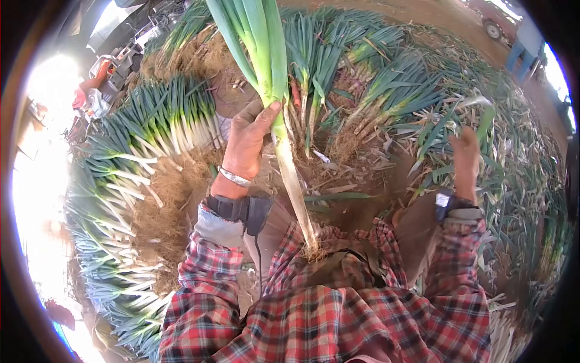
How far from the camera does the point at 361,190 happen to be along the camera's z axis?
86.6 centimetres

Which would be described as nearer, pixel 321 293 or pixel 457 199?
pixel 321 293

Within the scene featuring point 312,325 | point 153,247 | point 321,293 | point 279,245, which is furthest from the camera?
point 153,247

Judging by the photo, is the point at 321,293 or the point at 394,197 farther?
the point at 394,197

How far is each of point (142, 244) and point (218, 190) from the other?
839 millimetres

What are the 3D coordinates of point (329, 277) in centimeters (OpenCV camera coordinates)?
(6.1, 19.1, 32.3)

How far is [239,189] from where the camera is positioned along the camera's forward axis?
0.267 m

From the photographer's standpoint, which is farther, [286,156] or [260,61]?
[286,156]

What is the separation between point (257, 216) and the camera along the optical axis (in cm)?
27.3

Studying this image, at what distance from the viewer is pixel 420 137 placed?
2.696ft

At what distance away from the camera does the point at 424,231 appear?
0.376m

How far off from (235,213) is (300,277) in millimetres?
195

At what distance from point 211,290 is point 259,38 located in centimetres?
36.0

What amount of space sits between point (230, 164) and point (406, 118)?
3.483ft

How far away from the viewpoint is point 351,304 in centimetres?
21.2

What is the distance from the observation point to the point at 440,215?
0.289 meters

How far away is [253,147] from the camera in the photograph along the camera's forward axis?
24.8 centimetres

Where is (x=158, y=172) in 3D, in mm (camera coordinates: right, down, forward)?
(-715, -33, 765)

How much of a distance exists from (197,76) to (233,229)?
62.12 inches

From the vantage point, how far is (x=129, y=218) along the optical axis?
647mm

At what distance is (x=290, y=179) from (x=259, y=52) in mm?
213

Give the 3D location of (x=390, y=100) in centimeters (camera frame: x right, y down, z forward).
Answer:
(54.2, -45.8, 91.4)

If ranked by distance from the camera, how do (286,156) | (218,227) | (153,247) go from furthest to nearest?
(153,247)
(286,156)
(218,227)
